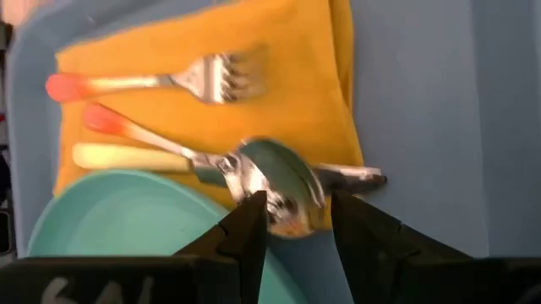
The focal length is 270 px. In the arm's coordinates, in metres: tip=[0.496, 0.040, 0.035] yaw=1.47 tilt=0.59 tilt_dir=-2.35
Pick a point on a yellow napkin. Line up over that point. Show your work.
Yellow napkin: pixel (299, 115)
Going straight down, the gripper lands at: (301, 198)
Offset right in the image ≈ -0.006 m
Offset up in the image ≈ 0.037 m
Image right, in the arm's axes = (cos(yaw), sin(yaw)) = (cos(1.47), sin(1.47)) = (0.101, 0.995)
Image up, in the arm's axes = (-sin(yaw), cos(yaw)) = (-0.995, 0.101)
Move = offset right * image right + offset up * image up = -0.006 * (0.101, 0.995) + 0.037 * (-0.995, 0.101) = (-0.037, -0.002) m
Goal = tip + move = (0.496, 0.040) + (-0.037, -0.002) = (0.459, 0.038) m
Length of the move = sqrt((-0.037)^2 + (-0.002)^2) = 0.037 m
Lined up to begin with (within 0.02 m)? 0.037 >= 0.02, so no
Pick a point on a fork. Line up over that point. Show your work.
Fork: pixel (221, 78)
Going straight down, the gripper lands at: (301, 198)
Offset right in the image ≈ -0.051 m
Offset up in the image ≈ 0.059 m
Image right, in the arm's axes = (cos(yaw), sin(yaw)) = (cos(1.47), sin(1.47)) = (0.101, 0.995)
Image up, in the arm's axes = (-sin(yaw), cos(yaw)) = (-0.995, 0.101)
Move = offset right * image right + offset up * image up = -0.051 * (0.101, 0.995) + 0.059 * (-0.995, 0.101) = (-0.064, -0.045) m
Goal = tip + move = (0.496, 0.040) + (-0.064, -0.045) = (0.432, -0.005) m
Length of the move = sqrt((-0.064)^2 + (-0.045)^2) = 0.078 m
Lined up to begin with (within 0.02 m)? 0.078 >= 0.02, so no
